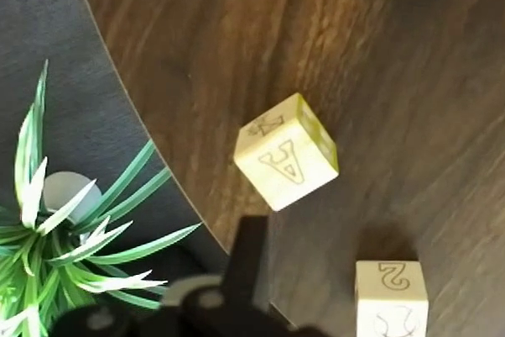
Input: For the leafy plant at (47, 273) to end up at the pale wooden cube at (285, 147), does it shift right or left?
Output: Right.
Input: Is the pale wooden cube at (285, 147) small enough across to fit between gripper fingers set to 8 centimetres? Yes or no?
Output: Yes.
Input: can you tell me if the pale wooden cube at (285, 147) is down or up from the leafy plant at (47, 273) in the picture?
Output: Up.
Input: Camera-relative depth: does the pale wooden cube at (285, 147) move closer or farther to get to the leafy plant at (47, 273)?
Output: Farther.
